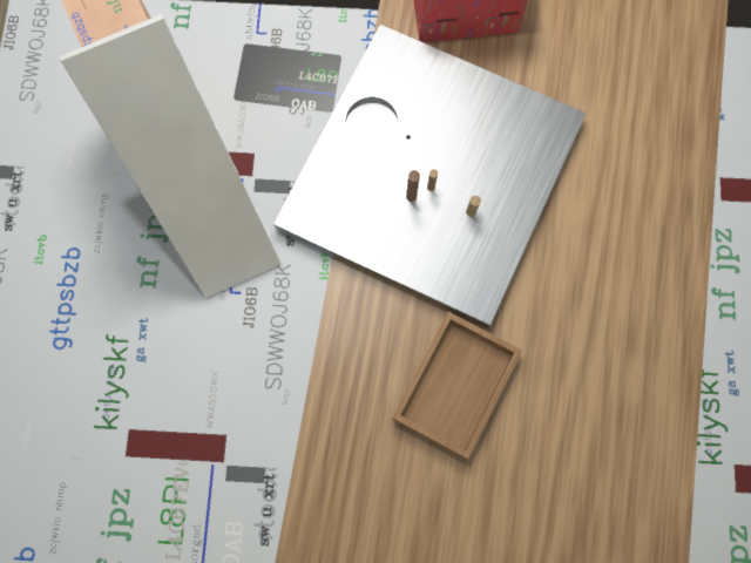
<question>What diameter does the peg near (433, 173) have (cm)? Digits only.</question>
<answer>0.7</answer>
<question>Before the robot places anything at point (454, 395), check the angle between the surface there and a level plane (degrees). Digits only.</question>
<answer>0</answer>
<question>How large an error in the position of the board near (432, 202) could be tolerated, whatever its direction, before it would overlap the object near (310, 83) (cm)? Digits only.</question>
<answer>0.5</answer>
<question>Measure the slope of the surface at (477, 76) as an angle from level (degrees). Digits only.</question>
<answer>0</answer>
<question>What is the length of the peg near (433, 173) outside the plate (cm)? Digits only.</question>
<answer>3.1</answer>
